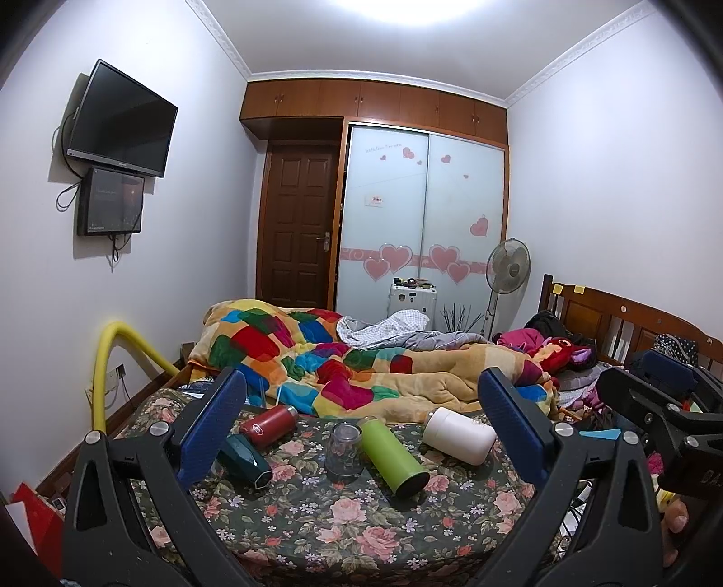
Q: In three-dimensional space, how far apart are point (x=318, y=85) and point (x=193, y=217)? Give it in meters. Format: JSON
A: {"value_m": 1.621}
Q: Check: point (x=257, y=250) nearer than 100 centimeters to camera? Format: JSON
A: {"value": false}
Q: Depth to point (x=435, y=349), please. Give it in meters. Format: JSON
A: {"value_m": 1.040}
